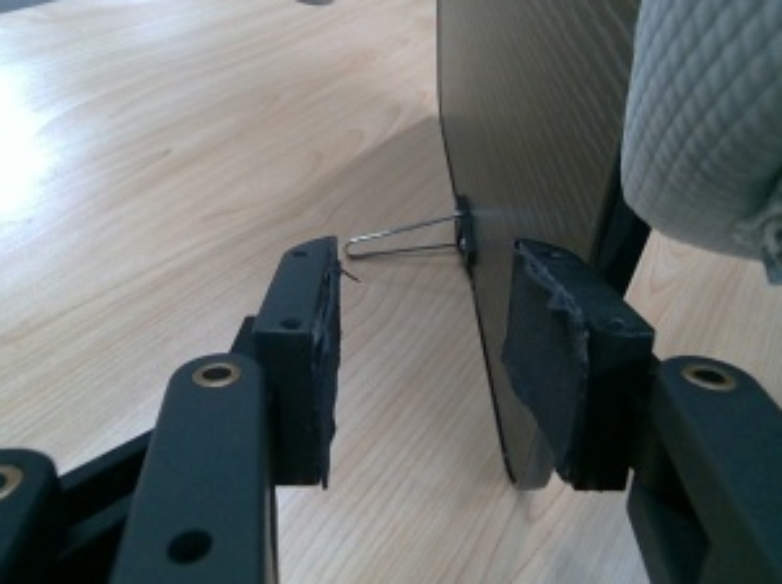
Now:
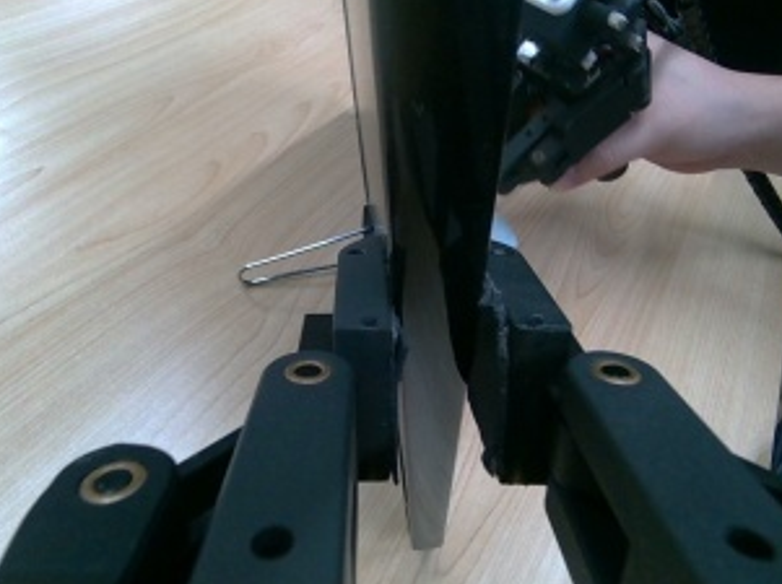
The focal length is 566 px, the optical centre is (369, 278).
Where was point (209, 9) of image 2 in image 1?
[307, 23]
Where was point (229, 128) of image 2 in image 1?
[329, 125]
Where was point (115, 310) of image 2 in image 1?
[237, 271]
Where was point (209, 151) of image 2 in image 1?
[312, 143]
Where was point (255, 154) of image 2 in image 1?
[353, 148]
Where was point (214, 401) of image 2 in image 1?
hidden
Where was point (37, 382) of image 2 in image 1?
[174, 326]
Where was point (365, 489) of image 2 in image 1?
[461, 440]
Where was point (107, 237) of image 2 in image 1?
[228, 210]
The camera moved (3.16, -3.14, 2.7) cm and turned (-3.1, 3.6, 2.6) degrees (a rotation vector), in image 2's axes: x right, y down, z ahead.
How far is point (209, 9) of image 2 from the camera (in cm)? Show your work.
In image 1: (307, 23)
Lens distortion: small
Corrected for the turn = (307, 23) rotated by (3.1, -3.6, -2.6) degrees = (256, -13)
Disparity in x = 256 - 209 = 47 px
Pixels from centre = 256 - 369 = -113 px
Depth = (focal length * move right - pixels from centre * move ahead) / disparity = (566 * 3.16 - (-113) * 2.7) / 47 = (1788.56 - (-305.1)) / 47 = 2093.66 / 47 = 44.5 cm
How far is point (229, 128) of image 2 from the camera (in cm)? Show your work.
In image 1: (329, 125)
Lens distortion: small
Corrected for the turn = (329, 125) rotated by (3.1, -3.6, -2.6) degrees = (284, 93)
Disparity in x = 284 - 229 = 55 px
Pixels from centre = 284 - 369 = -85 px
Depth = (focal length * move right - pixels from centre * move ahead) / disparity = (566 * 3.16 - (-85) * 2.7) / 55 = (1788.56 - (-229.5)) / 55 = 2018.06 / 55 = 36.7 cm
